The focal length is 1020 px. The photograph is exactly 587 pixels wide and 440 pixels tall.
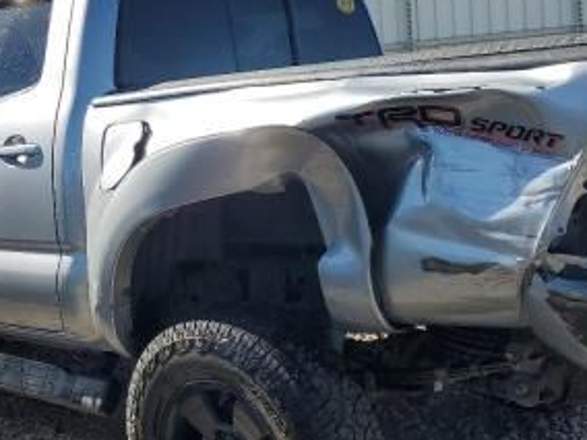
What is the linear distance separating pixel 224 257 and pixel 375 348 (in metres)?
0.62

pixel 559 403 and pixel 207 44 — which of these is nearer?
pixel 559 403

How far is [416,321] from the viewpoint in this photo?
2.70 metres

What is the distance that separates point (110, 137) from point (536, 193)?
1.45 meters

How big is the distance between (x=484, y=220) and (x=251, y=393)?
892mm

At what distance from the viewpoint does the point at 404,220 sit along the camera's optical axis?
2609mm

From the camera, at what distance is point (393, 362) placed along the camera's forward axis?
3.15 m

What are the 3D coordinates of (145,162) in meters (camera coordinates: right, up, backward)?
(-0.45, 0.18, -3.10)

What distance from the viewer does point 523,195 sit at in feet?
7.98

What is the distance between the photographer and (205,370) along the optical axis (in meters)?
3.05

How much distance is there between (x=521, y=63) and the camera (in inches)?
96.5

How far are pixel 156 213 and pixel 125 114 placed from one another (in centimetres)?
39

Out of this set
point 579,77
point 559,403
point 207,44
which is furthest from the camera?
point 207,44

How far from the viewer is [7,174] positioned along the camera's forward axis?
361 centimetres

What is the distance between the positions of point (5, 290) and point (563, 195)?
217 cm

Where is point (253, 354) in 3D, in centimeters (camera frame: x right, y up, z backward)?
(-12, -38, -293)

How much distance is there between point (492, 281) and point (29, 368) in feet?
6.63

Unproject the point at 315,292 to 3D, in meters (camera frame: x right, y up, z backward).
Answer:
(0.07, -0.24, -3.39)

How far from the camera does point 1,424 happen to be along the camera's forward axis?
477cm

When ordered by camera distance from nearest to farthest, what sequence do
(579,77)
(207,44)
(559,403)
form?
(579,77) → (559,403) → (207,44)

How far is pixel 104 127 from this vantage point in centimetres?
331

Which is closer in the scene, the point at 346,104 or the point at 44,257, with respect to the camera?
the point at 346,104

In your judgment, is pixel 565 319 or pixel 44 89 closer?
pixel 565 319
